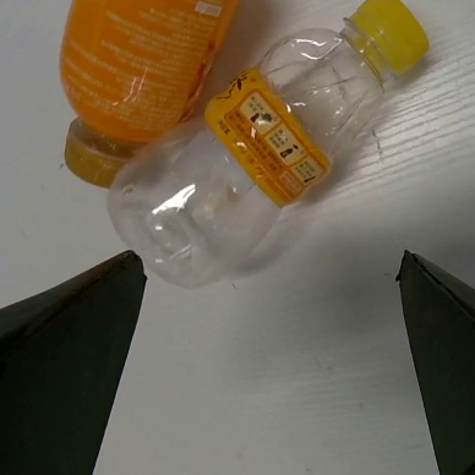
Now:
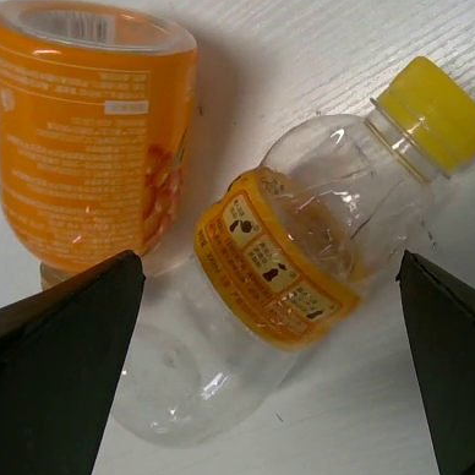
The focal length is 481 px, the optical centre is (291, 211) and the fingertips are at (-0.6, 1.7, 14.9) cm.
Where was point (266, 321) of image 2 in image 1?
[279, 186]
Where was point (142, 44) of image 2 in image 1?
out of view
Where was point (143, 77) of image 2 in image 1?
out of view
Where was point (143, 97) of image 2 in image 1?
[221, 4]
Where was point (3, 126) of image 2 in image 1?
[103, 3]
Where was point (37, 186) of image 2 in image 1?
[123, 57]
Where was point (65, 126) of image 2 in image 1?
[163, 14]
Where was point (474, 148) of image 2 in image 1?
[416, 56]
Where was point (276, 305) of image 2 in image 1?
[286, 174]
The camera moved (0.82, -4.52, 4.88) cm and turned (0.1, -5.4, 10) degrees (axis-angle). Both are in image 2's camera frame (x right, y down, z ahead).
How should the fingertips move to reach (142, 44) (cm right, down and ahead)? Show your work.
Same point in image 1: out of view, so can't triangulate
Depth by eye: about 13.9 cm
Right of the camera = (x - centre x) * depth / focal length = (142 - 291) * 13.9 / 481 = -4.3 cm
Down from the camera = (y - centre y) * depth / focal length = (44 - 211) * 13.9 / 481 = -4.8 cm
From the fingertips = (right, down, depth) - fingertips = (-4.3, -4.8, 13.9) - (-0.6, 1.7, 14.9) = (-3.7, -6.5, -1.0) cm
Between the fingers? no
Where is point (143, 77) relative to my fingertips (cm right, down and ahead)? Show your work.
Same point in image 1: out of view, so can't triangulate
Depth by eye: about 13.1 cm
Right of the camera = (x - centre x) * depth / focal length = (143 - 291) * 13.1 / 481 = -4.0 cm
Down from the camera = (y - centre y) * depth / focal length = (77 - 211) * 13.1 / 481 = -3.6 cm
From the fingertips = (right, down, depth) - fingertips = (-4.0, -3.6, 13.1) - (-0.6, 1.7, 14.9) = (-3.4, -5.3, -1.8) cm
Between the fingers? no
